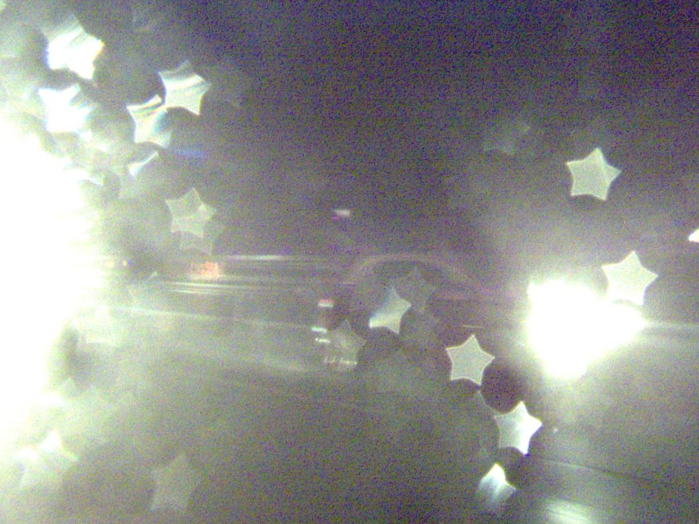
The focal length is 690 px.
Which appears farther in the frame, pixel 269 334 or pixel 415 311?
pixel 269 334

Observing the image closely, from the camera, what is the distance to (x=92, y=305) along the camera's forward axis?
20.3m

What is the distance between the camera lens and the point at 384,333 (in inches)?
295

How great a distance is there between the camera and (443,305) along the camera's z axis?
758 cm

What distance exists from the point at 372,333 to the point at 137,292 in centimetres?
1330

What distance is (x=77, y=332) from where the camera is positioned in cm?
1356

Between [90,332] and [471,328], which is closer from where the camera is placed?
[471,328]

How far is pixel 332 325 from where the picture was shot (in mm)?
8117

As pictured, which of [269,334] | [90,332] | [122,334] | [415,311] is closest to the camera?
[415,311]

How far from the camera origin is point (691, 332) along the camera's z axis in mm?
9321

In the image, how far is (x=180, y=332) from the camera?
44.0 feet

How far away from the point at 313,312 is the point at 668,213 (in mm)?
27752

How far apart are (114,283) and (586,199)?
174 feet

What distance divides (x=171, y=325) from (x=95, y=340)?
105 inches

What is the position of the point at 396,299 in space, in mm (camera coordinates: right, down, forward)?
(528, 405, 7705)

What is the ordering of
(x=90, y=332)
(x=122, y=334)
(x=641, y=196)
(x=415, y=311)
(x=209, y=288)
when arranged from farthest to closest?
(x=641, y=196), (x=209, y=288), (x=90, y=332), (x=122, y=334), (x=415, y=311)

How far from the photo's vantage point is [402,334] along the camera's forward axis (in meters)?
7.44

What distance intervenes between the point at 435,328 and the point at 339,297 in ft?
4.19

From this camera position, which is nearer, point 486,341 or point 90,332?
point 486,341

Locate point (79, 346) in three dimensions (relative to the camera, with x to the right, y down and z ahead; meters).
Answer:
(-4.31, 1.31, 11.36)

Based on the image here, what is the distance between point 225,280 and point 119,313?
3707 mm

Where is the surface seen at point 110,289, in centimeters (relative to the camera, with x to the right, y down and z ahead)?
(-691, 76, 2046)

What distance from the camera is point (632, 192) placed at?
38.2 meters
